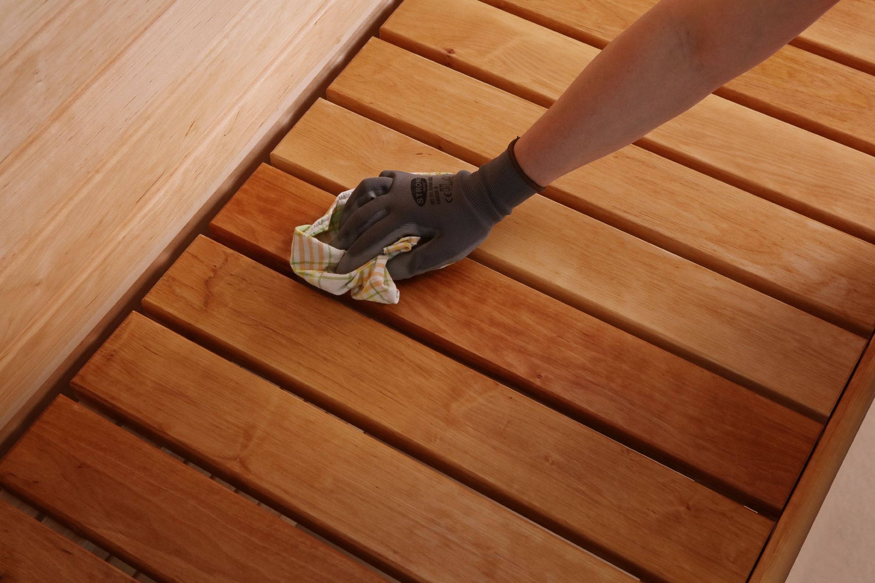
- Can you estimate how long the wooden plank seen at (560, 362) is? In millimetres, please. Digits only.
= 569
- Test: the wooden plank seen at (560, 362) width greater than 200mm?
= no
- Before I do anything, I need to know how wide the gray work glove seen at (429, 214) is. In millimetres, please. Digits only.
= 86
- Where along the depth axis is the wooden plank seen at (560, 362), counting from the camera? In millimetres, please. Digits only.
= 1005
